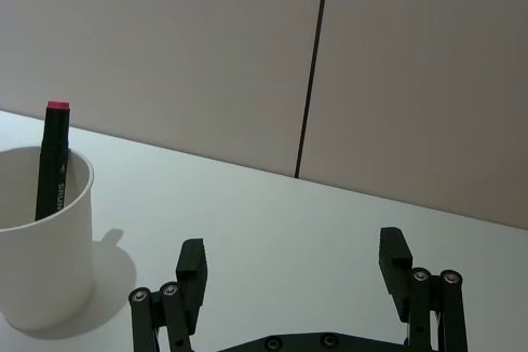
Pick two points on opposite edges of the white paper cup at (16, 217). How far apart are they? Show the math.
Actual size ≈ 13.0 cm
Opposite edges: (15, 326), (17, 148)
Size in the image = √((17 − 15)² + (326 − 148)²) = 178 px
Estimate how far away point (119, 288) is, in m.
0.35
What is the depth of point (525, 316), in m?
0.38
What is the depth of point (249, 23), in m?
0.43
